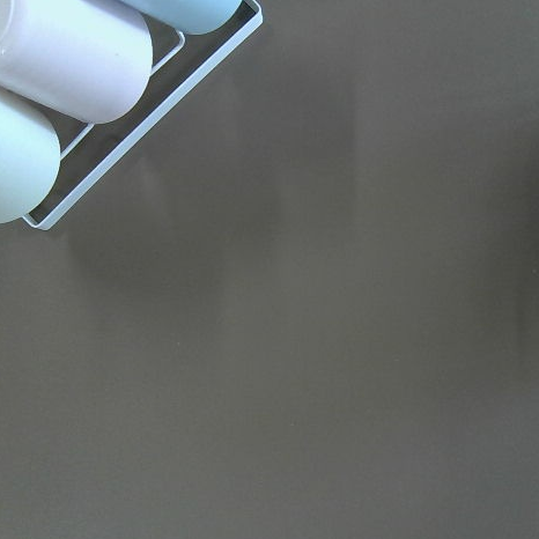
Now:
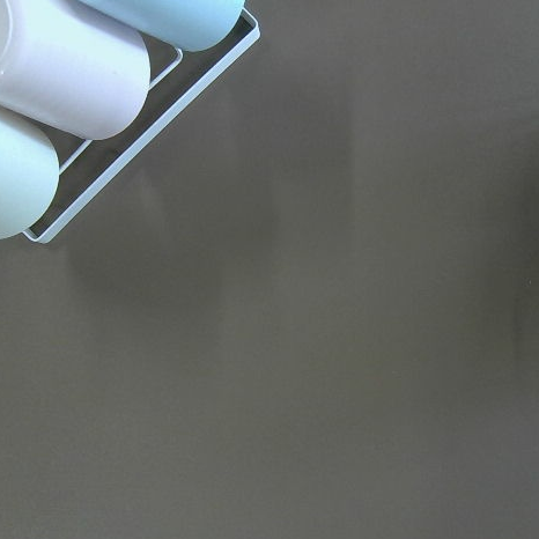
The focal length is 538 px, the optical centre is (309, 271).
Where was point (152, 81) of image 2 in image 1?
[154, 66]
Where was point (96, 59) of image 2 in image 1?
[98, 40]
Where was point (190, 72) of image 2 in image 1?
[192, 57]
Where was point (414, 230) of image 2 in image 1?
[418, 218]
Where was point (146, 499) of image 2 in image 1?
[147, 487]
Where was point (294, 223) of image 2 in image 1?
[297, 211]
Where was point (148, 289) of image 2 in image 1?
[150, 277]
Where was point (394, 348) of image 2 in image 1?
[397, 337]
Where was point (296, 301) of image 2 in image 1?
[299, 289]
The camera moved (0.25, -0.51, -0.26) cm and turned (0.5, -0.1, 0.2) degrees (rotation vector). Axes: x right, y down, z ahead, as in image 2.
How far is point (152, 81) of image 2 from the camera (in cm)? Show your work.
Same point in image 1: (154, 66)
Lens distortion: small
With the camera's turn undone = (154, 66) rotated by (-0.5, 0.1, -0.2) degrees = (155, 72)
Disparity in y = 72 - 81 = -9 px, too small to triangulate
Estimated depth ≈ 39.5 cm
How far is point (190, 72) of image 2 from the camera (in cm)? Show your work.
Same point in image 1: (192, 57)
Lens distortion: small
With the camera's turn undone = (192, 57) rotated by (-0.5, 0.1, -0.2) degrees = (193, 63)
Disparity in y = 63 - 72 = -9 px, too small to triangulate
Estimated depth ≈ 39.6 cm
